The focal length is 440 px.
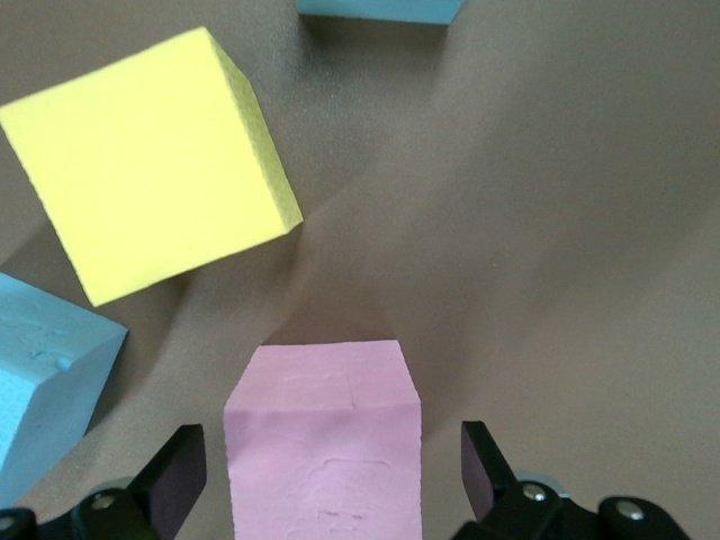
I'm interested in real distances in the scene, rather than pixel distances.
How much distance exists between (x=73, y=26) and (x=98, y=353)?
5.04 inches

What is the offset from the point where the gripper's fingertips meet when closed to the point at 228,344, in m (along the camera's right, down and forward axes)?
(-0.048, -0.027, 0.028)

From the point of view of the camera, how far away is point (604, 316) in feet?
0.649

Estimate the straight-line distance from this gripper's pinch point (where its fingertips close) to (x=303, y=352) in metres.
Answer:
0.035

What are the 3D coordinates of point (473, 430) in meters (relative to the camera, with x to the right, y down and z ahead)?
(0.036, 0.051, 0.141)

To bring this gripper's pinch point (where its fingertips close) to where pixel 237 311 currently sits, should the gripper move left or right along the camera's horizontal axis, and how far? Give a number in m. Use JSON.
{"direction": "left", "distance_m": 0.043}

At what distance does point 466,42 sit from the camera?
0.565 ft

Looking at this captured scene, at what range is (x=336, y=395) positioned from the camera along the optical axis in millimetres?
140

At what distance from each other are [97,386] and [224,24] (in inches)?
6.22

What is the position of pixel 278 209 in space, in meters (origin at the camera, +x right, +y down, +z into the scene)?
(-0.024, -0.018, 0.127)

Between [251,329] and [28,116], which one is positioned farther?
[251,329]

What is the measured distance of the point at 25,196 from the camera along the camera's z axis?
0.178 m

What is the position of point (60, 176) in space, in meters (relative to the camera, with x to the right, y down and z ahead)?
(-0.085, -0.027, 0.121)

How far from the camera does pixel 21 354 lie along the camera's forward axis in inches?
5.52

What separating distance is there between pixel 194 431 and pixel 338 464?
0.161 ft

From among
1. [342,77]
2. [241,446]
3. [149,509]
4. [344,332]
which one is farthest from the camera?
[344,332]

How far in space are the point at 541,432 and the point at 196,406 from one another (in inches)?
6.37

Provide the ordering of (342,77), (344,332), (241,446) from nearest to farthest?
1. (241,446)
2. (342,77)
3. (344,332)

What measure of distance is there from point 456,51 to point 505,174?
0.054m

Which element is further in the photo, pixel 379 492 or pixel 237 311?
pixel 237 311

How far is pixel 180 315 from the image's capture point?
0.189 metres

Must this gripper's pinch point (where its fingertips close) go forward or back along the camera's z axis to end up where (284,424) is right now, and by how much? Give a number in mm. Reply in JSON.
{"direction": "back", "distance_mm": 33}

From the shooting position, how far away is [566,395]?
204 mm

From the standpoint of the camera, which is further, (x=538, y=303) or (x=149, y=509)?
(x=538, y=303)

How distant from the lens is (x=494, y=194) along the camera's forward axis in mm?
186

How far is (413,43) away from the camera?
0.171m

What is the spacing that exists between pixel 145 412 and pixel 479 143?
0.189m
